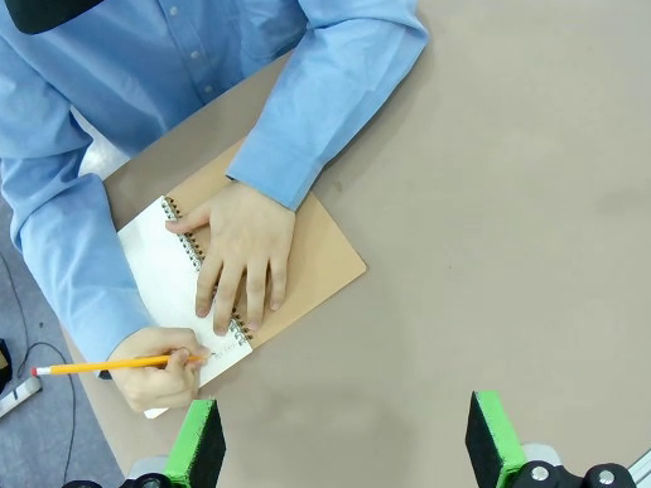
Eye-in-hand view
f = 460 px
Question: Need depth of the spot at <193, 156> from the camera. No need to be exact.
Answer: 52 cm

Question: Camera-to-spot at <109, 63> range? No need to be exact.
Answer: 47 cm

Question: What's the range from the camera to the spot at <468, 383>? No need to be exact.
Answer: 40 cm

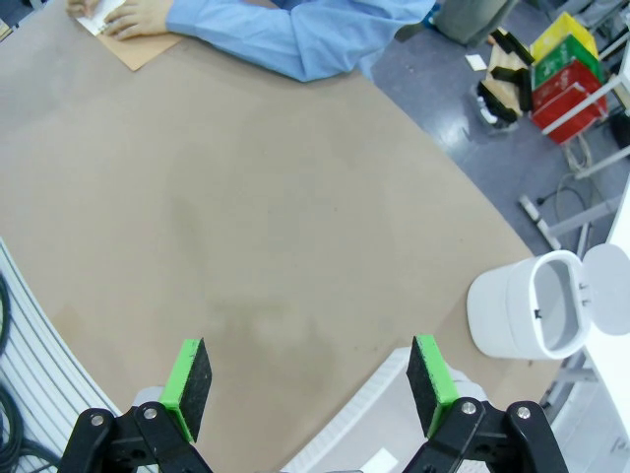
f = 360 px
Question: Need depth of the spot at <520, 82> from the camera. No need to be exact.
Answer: 177 cm

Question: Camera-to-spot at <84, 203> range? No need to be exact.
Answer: 41 cm

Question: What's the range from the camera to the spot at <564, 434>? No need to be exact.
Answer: 128 cm

